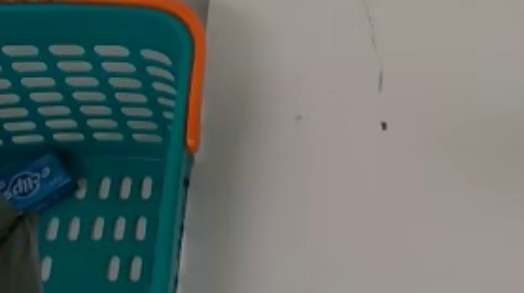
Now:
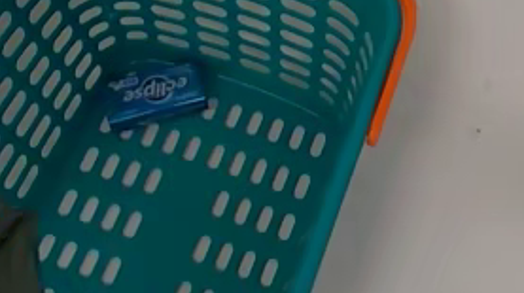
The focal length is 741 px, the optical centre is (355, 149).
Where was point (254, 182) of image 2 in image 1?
[139, 239]
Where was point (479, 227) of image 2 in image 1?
[323, 198]
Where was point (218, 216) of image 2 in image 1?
[114, 280]
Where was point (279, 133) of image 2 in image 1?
[150, 189]
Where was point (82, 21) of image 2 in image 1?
out of view
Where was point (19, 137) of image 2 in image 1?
out of view
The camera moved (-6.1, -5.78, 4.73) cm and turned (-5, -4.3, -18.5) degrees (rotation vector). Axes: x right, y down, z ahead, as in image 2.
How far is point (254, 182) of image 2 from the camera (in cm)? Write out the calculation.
In image 1: (139, 239)
Lens distortion: small
Without the rotation = (139, 239) rotated by (5, 4.3, 18.5) degrees = (191, 111)
Parallax in y = 111 - 182 = -71 px
Pixels from centre = 111 - 149 = -38 px
Depth = (focal length * move down - pixels from centre * move ahead) / parallax = (741 * (-5.78) - (-38) * 4.73) / (-71) = (-4282.98 - (-179.74)) / (-71) = -4103.24 / (-71) = 57.8 cm
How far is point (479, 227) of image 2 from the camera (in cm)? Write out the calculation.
In image 1: (323, 198)
Lens distortion: small
Without the rotation = (323, 198) rotated by (5, 4.3, 18.5) degrees = (374, 131)
Parallax in x = 374 - 479 = -105 px
Pixels from centre = 374 - 355 = 19 px
Depth = (focal length * move right - pixels from centre * move ahead) / parallax = (741 * (-6.1) - 19 * 4.73) / (-105) = (-4520.1 - 89.87) / (-105) = -4609.97 / (-105) = 43.9 cm
